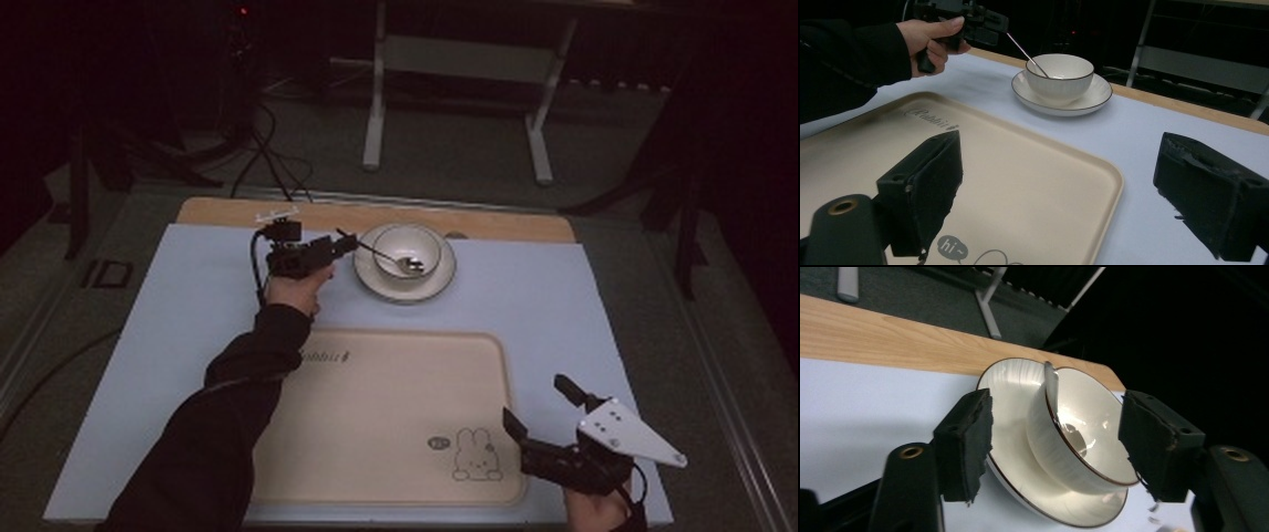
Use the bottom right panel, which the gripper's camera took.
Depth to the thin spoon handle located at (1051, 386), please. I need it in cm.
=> 18.5 cm
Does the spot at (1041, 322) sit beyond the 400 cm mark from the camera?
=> nope
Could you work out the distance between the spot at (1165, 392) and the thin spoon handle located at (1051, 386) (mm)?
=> 1100 mm
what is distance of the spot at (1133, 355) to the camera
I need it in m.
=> 1.224 m
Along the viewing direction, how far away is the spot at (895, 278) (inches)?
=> 51.9 in
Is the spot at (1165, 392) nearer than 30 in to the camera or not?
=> nope
